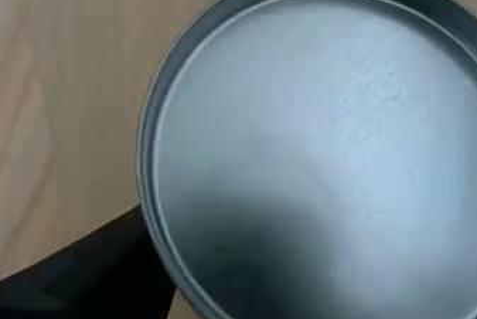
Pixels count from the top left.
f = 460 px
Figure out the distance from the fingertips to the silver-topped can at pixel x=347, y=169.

3.2 cm

